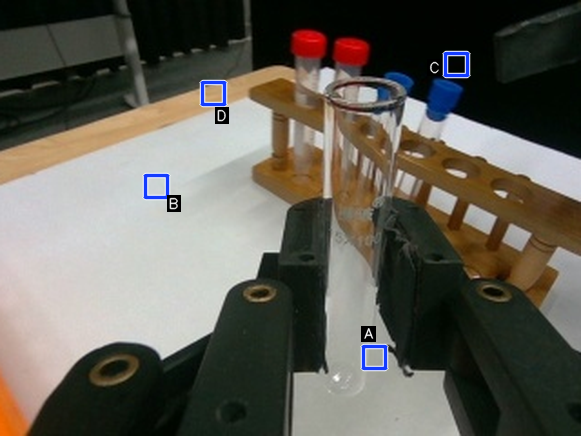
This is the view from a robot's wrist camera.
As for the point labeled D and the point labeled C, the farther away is the point labeled C.
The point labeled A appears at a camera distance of 22.4 centimetres.
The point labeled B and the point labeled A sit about 22.8 centimetres from each other.
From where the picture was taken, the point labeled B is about 34.4 centimetres away.
